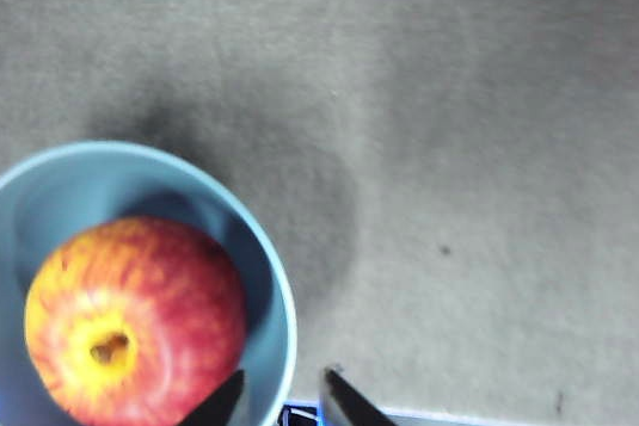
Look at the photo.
How far ahead of your fingertips is the blue bowl at x=72, y=187, counting only the way the gripper faces? Answer: 3 in.
Does the hand's line of travel pass the blue bowl at x=72, y=187 at a distance of 1.9 in or less? Answer: No.
In this image, how far are the gripper's fingertips from the apple at x=136, y=313? Answer: 2 in.
